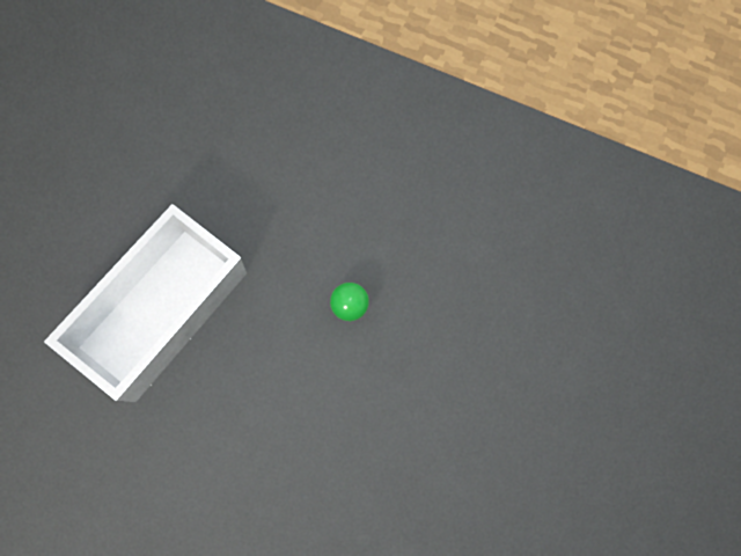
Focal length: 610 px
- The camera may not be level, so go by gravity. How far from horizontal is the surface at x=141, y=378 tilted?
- 89°
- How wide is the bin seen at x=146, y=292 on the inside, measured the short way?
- 70 millimetres
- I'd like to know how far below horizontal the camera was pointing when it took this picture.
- 76°
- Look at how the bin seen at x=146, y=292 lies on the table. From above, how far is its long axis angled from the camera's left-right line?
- 52°
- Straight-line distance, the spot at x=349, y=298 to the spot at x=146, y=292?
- 208 millimetres
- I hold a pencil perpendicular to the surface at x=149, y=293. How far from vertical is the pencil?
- 0°
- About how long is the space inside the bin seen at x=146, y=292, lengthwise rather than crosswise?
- 155 millimetres
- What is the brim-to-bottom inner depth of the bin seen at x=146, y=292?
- 57 millimetres
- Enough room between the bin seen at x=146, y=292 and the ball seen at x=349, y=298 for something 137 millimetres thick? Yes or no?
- No
